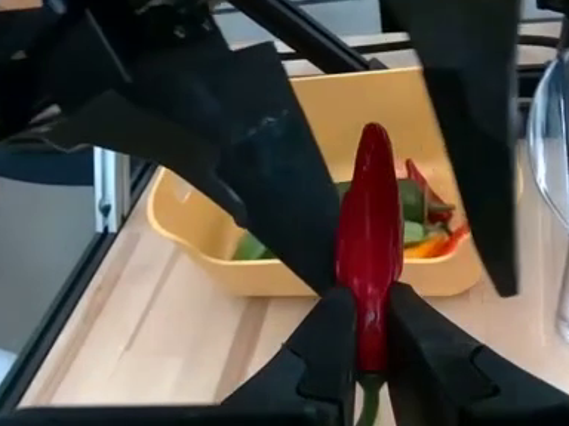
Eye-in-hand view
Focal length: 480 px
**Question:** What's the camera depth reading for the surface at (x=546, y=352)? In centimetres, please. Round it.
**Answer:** 25

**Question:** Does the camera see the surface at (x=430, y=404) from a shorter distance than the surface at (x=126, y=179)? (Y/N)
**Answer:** Y

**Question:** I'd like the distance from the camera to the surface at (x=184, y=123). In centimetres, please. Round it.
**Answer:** 10

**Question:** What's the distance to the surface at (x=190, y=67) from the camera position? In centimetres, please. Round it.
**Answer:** 11

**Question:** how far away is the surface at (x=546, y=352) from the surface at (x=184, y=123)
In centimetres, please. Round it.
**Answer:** 24

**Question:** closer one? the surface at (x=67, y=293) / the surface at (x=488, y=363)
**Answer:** surface at (x=488, y=363)

